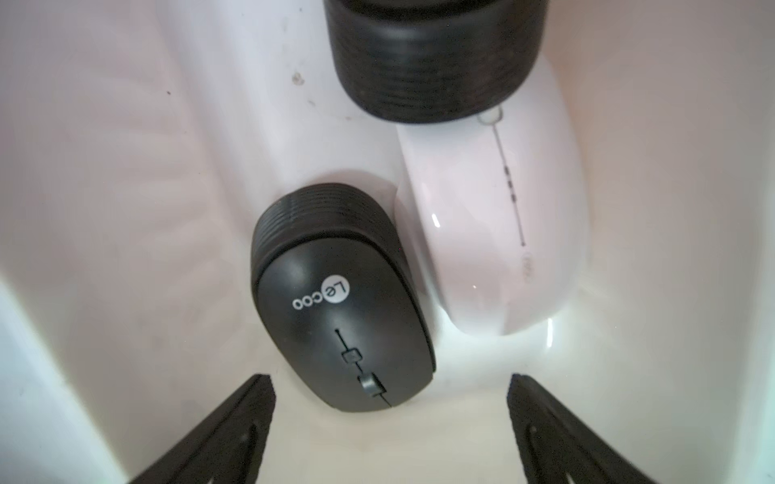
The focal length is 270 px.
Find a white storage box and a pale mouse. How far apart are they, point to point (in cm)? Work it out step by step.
White storage box: pixel (84, 210), depth ≈ 7.0 cm
Pale mouse: pixel (495, 234), depth ≈ 8.8 cm
Difference in the image plane ≈ 11.4 cm
Depth difference = 8.8 - 7.0 = 1.8 cm
Distance = sqrt(difference in the image plane^2 + depth difference^2) = sqrt(11.4^2 + 1.8^2) = 11.5 cm
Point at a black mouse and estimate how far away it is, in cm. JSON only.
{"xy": [339, 319], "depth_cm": 9.5}
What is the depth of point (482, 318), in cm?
9.8
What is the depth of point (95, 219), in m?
0.072
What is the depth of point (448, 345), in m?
0.134
